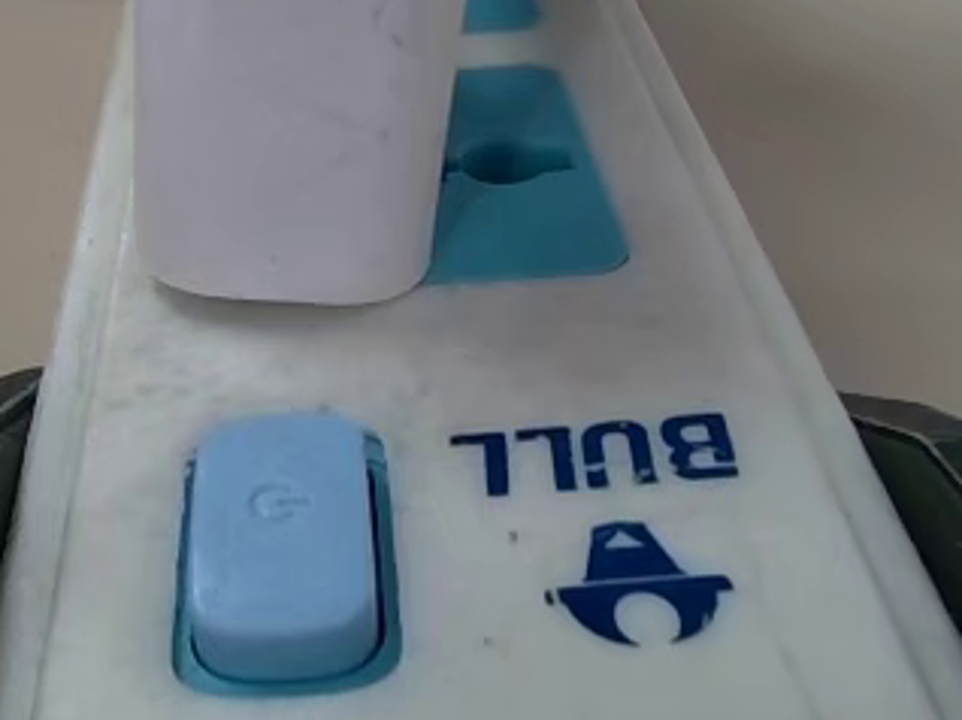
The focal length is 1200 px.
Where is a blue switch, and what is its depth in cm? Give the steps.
Position in the image: (282, 570)
Endpoints: (186, 547), (373, 547)
Apparent span = 373 - 186 = 187 px
Real span ≈ 1.1 cm
Distance = focal length * real span / apparent span = 1200 * 1.1 / 187 = 7.1 cm
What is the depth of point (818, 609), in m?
0.068
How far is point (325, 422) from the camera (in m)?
0.077
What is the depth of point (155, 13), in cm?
8.0
